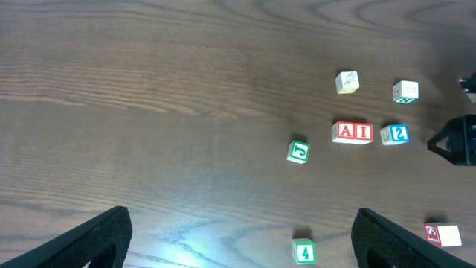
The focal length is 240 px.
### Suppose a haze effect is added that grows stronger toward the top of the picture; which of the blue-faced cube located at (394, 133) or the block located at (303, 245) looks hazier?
the blue-faced cube

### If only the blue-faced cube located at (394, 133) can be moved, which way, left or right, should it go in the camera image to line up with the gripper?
left

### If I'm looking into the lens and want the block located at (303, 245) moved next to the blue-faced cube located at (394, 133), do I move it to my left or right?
left

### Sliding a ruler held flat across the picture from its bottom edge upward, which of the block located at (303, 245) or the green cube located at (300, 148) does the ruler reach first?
the block

